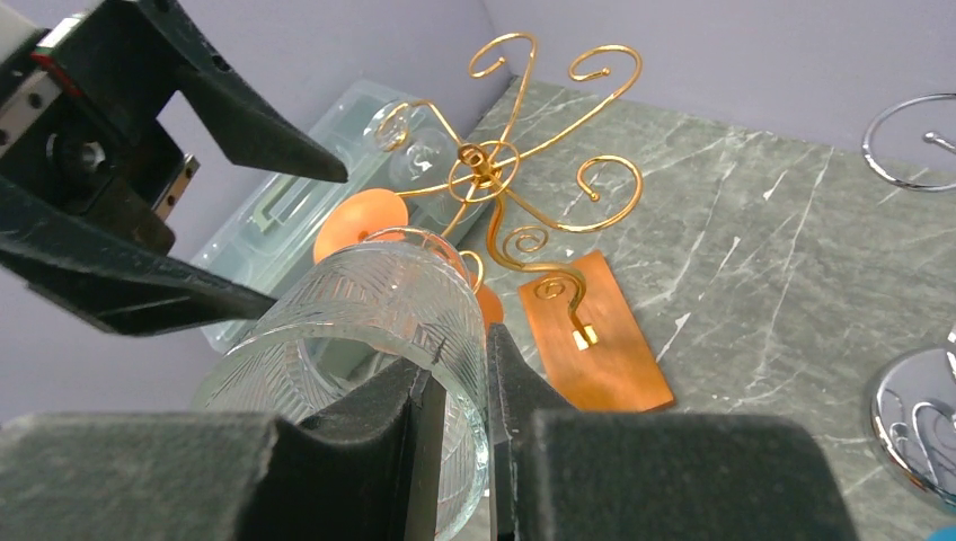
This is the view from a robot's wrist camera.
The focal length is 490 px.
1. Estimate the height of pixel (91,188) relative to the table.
48.0 centimetres
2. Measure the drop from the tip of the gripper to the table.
43.3 centimetres
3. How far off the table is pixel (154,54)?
49.4 centimetres
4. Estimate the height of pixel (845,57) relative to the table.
12.1 centimetres
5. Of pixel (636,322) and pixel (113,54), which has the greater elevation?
Pixel (113,54)
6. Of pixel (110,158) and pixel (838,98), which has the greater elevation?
Pixel (110,158)
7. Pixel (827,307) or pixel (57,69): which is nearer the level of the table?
Pixel (827,307)
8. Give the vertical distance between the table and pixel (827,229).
0.0 centimetres
